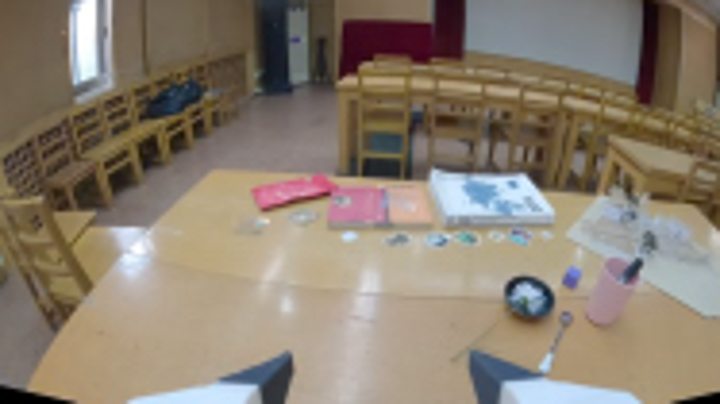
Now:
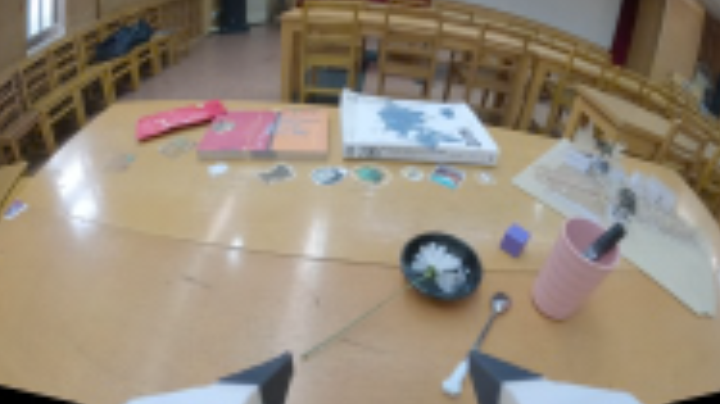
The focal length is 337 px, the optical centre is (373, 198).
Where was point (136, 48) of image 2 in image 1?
[189, 107]
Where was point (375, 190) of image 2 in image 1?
[473, 249]
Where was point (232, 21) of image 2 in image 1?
[276, 82]
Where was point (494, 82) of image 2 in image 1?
[535, 139]
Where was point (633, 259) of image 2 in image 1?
[653, 281]
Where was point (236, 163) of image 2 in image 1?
[363, 231]
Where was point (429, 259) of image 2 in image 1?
[523, 292]
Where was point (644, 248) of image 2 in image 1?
[664, 272]
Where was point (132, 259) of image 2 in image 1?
[301, 307]
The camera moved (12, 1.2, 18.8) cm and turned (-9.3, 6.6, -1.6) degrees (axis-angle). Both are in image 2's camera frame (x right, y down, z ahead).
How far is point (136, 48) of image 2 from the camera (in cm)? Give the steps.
Match in image 1: (189, 107)
Lens distortion: too large to triangulate
Estimated depth ≈ 252.6 cm
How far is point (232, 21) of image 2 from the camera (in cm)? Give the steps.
Match in image 1: (276, 82)
Lens distortion: too large to triangulate
Estimated depth ≈ 469.4 cm
